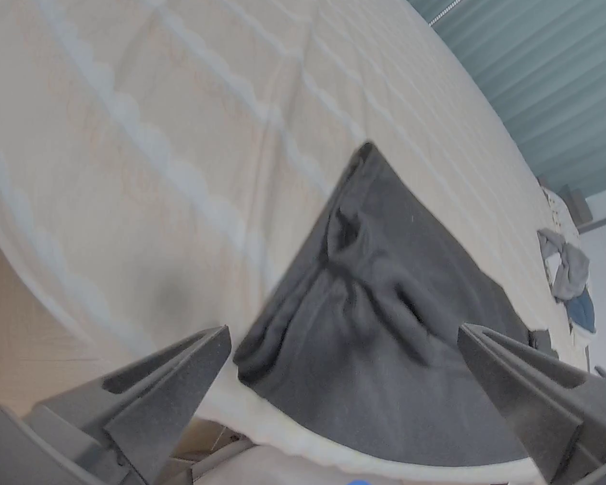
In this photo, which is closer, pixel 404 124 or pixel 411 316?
pixel 411 316

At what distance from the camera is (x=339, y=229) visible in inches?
6.43

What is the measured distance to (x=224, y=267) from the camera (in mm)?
126

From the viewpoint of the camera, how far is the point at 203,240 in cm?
12.3

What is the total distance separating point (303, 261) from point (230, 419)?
0.309 ft

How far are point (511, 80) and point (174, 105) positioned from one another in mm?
1706

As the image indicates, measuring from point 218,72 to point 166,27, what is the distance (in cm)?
6.1

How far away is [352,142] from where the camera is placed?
0.680 ft

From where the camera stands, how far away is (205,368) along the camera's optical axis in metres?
0.085

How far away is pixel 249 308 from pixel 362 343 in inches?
2.73

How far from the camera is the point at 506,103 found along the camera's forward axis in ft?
3.393

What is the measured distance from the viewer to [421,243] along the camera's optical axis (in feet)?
0.664

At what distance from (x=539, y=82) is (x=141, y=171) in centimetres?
179.5

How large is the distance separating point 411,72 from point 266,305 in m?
0.468

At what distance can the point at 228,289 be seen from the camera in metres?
0.124

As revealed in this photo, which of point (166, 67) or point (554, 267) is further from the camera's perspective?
point (554, 267)

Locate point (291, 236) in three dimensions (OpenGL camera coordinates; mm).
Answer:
(-7, 4, -151)

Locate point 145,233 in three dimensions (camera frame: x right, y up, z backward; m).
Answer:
(-0.075, 0.003, -0.110)

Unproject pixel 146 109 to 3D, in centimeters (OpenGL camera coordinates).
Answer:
(-9.2, 7.2, -11.9)

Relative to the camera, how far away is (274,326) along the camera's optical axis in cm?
12.4

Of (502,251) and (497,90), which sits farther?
(497,90)

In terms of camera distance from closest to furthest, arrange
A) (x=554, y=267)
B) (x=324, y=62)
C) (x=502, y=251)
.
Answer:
(x=324, y=62) < (x=502, y=251) < (x=554, y=267)

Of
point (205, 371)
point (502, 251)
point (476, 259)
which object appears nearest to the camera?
point (205, 371)
